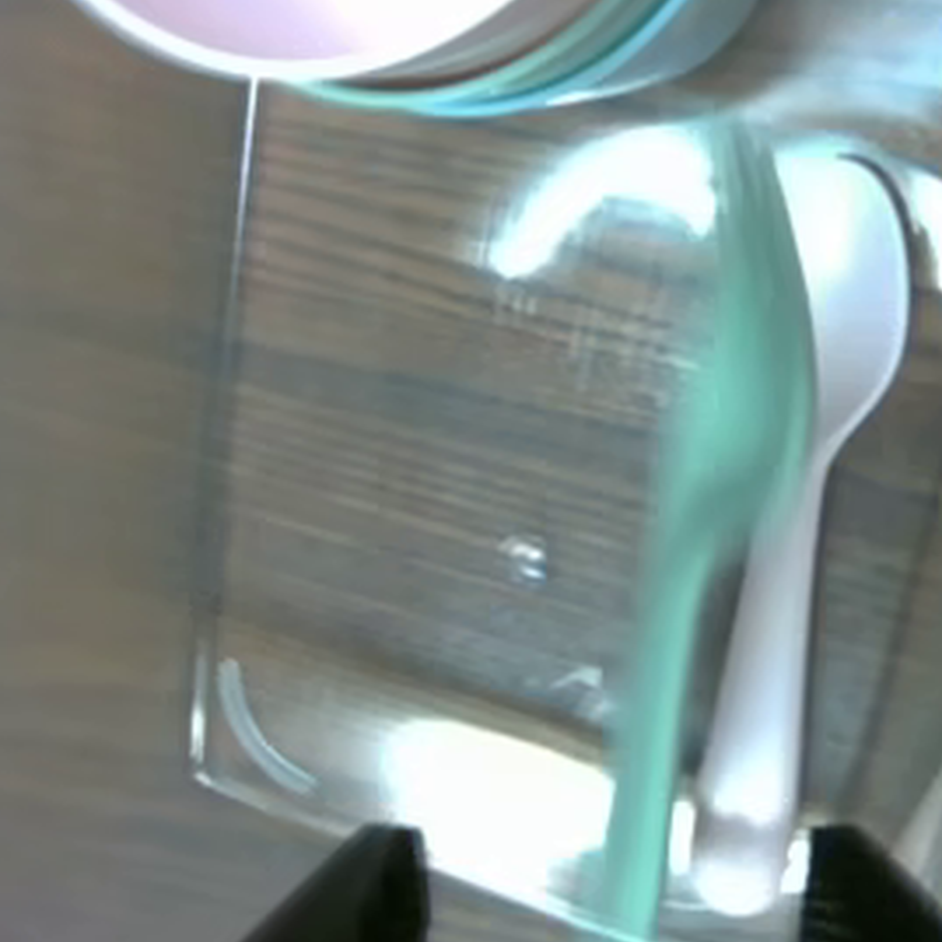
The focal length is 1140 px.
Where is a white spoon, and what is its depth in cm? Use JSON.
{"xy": [849, 222], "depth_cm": 21.6}
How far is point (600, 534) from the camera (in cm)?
24.7
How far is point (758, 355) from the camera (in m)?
0.228
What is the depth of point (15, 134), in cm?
26.7
